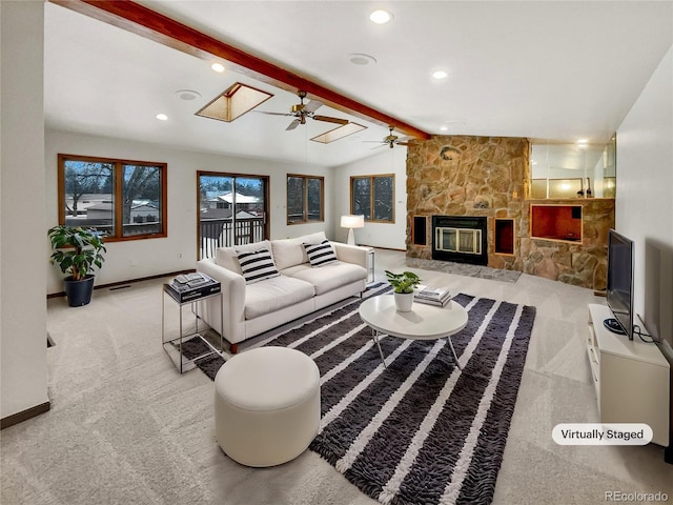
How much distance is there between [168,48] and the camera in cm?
285

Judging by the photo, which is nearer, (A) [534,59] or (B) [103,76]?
(A) [534,59]

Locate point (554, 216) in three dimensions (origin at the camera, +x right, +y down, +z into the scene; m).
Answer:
(4.21, -0.70, 6.30)

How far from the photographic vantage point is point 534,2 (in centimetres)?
186

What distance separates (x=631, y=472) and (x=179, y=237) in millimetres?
6336

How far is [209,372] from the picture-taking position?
2.58 m

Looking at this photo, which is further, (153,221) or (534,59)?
(153,221)

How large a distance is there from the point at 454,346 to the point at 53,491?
288 cm

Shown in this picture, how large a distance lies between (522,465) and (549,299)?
3.47 metres

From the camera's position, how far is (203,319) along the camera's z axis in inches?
133

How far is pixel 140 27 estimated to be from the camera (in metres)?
2.32

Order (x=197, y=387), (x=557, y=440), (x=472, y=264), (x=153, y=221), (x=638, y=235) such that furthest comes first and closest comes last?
1. (x=472, y=264)
2. (x=153, y=221)
3. (x=638, y=235)
4. (x=197, y=387)
5. (x=557, y=440)

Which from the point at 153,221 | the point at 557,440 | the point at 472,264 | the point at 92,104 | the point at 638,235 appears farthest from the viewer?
the point at 472,264

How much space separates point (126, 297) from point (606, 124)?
6916 mm

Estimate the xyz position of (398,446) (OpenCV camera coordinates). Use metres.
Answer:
(0.34, 1.08, 1.82)

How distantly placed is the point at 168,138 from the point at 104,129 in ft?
2.77

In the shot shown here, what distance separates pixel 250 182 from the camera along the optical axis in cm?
741

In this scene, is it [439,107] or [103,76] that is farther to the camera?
[439,107]

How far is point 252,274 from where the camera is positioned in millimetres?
3623

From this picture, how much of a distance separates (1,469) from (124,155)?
15.4 feet

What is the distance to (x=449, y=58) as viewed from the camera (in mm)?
2719

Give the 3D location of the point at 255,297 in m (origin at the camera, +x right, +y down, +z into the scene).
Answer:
(-0.78, 0.43, 3.14)

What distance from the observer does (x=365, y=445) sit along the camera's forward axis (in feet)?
5.99
